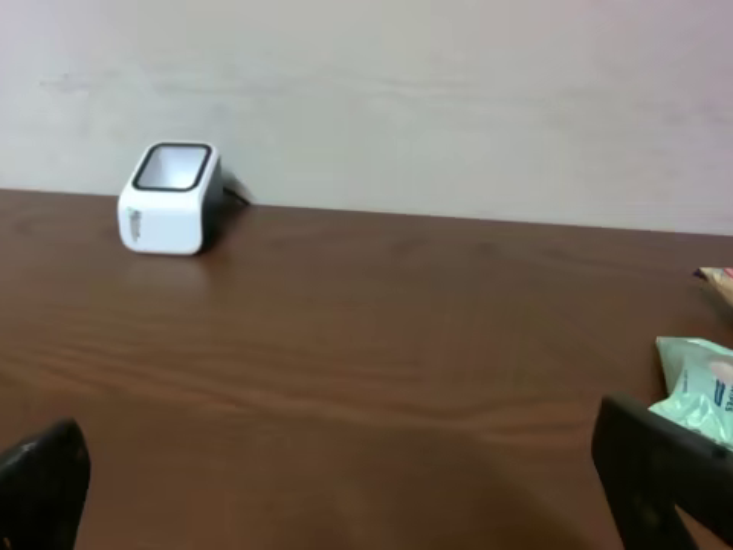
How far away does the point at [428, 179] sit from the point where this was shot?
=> That's 571 millimetres.
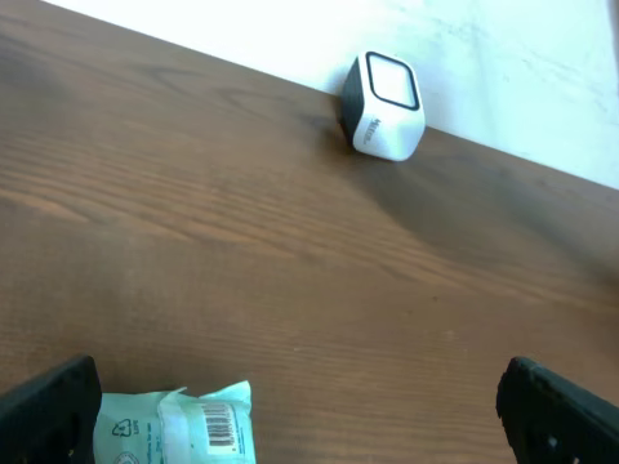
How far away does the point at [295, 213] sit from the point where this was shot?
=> That's 379 millimetres.
